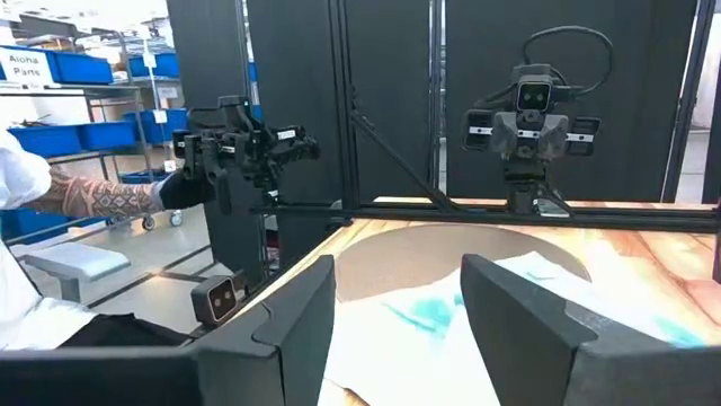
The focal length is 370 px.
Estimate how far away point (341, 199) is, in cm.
84.5
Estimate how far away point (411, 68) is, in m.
1.463
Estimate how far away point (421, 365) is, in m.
0.362
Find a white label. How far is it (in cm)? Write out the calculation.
Location: (26, 67)
Endpoints: (25, 82), (28, 51)
Size in pixels = sqrt((28 - 25)**2 + (82 - 51)**2) = 31 px
True size ~ 19.8 cm
Depth = focal length * true size / size in pixels = 370 * 19.8 / 31 = 236.3 cm
